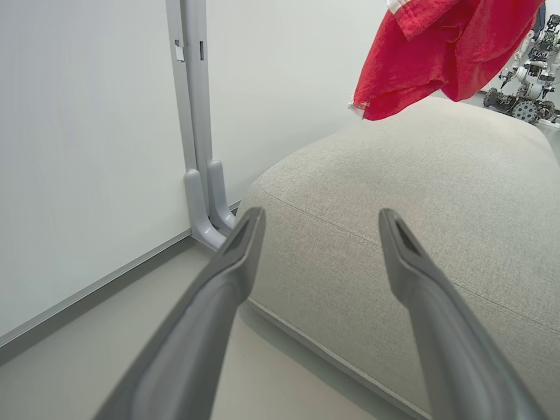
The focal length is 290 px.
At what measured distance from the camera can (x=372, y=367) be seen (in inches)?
16.82

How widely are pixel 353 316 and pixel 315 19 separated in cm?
85.6

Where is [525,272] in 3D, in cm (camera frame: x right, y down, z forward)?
(30.8, 7.8, 31.1)

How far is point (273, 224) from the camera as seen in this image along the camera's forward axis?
459 mm

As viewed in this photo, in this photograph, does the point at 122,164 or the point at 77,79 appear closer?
the point at 77,79

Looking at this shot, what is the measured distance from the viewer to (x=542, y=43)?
7.627 feet

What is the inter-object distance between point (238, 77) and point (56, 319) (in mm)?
690

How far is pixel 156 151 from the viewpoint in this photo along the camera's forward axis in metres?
0.636

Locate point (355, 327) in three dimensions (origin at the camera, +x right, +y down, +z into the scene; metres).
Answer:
(0.115, 0.178, 0.410)

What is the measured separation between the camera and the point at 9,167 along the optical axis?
0.456 metres

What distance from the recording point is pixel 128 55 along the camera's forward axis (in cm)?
52.6

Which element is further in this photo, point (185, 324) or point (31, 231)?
point (31, 231)

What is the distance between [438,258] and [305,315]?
0.784 feet

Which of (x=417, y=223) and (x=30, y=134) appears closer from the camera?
(x=417, y=223)

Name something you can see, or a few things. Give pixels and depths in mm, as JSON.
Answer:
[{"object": "grey wall post", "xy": [196, 117], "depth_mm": 685}, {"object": "grey seat", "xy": [453, 192], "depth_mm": 430}]

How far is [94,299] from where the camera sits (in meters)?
0.683

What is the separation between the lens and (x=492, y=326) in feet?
0.973

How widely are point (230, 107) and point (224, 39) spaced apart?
0.150 m
